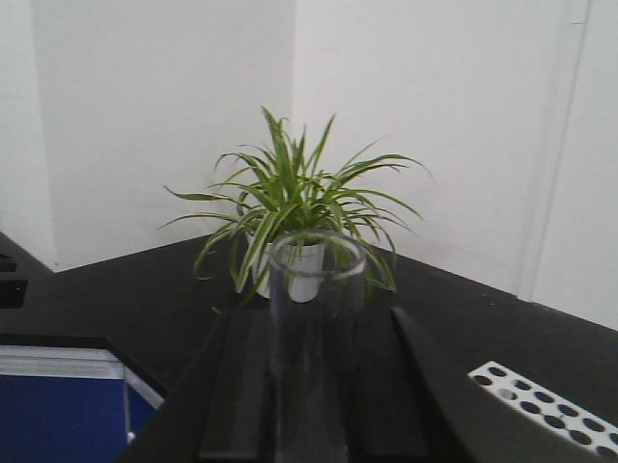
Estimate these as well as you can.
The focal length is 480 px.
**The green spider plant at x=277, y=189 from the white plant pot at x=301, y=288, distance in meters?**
Around 0.852 m

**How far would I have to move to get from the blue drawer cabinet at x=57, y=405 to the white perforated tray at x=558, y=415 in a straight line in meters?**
Around 0.818 m

